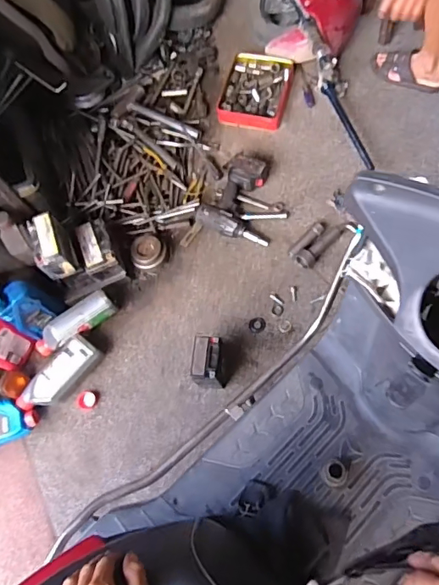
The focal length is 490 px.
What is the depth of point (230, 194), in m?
1.481
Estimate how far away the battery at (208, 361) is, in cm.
132.5
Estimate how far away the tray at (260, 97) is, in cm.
166.2
